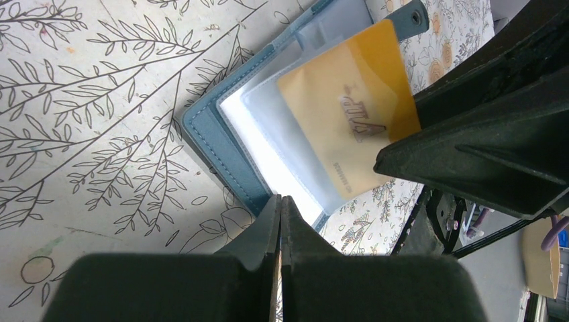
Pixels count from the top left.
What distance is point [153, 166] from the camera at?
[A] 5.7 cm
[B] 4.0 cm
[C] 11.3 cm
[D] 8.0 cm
[C]
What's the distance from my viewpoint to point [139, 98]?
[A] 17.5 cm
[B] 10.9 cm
[B]
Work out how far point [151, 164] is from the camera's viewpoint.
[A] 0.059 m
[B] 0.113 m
[B]
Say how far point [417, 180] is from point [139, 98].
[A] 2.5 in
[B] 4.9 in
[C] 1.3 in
[B]
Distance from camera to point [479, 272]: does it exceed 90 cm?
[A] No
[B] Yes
[A]
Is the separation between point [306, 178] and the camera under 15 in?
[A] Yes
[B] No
[A]
